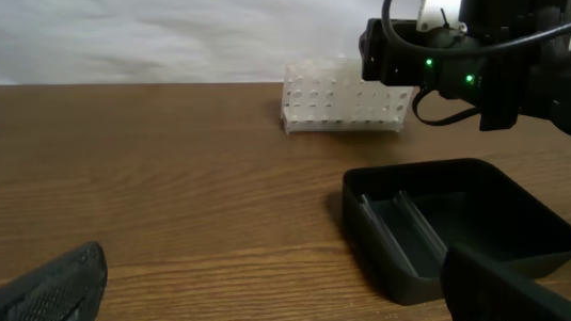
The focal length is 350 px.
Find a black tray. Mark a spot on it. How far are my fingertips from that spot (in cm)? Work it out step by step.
Where the fingertips would meet: at (271, 265), depth: about 9.6 cm
Black tray: at (484, 214), depth: about 37.3 cm
Ahead = object depth - fingertip depth = 37.3 - 9.6 = 27.7 cm
Right of the fingertips: about 23.2 cm
Down from the fingertips: about 4.9 cm
Straight-line distance = sqrt(ahead^2 + right^2 + down^2) = sqrt(27.7^2 + 23.2^2 + 4.9^2) = 36.5 cm
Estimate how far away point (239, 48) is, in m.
0.608
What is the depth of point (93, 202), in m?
0.351
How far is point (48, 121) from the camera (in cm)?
47.7
